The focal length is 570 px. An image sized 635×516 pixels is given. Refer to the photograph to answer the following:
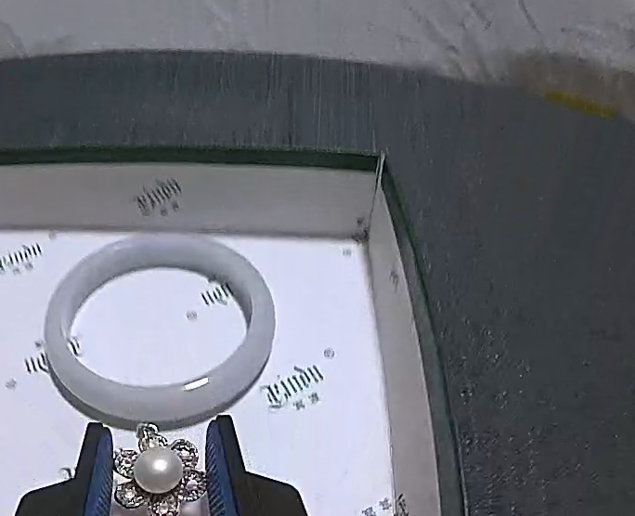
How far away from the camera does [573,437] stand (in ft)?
0.518

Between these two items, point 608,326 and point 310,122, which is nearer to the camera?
point 608,326

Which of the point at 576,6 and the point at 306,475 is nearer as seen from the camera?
the point at 306,475

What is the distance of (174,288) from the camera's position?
0.179 m

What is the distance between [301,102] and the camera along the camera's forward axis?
310 mm

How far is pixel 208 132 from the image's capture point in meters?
0.278

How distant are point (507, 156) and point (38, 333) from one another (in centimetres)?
23.9

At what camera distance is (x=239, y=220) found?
7.77 inches

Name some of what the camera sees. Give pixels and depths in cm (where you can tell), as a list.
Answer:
- pearl flower brooch [158, 478]: 11.7 cm
- tray floor [348, 327]: 17.5 cm
- dark green cloth [617, 374]: 17.8 cm
- pale jade bangle [162, 331]

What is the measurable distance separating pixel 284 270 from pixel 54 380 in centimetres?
8.2

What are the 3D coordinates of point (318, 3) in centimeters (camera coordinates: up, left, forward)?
(16.9, -0.9, 35.5)

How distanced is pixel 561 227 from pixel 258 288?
15.0 centimetres

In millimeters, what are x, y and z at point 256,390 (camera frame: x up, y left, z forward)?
(-37, 16, 155)

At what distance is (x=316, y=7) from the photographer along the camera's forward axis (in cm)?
35.7

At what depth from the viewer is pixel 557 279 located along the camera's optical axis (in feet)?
0.699

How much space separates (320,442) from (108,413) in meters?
0.058

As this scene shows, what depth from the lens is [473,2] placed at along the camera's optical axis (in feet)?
1.158

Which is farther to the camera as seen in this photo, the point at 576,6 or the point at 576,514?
the point at 576,6
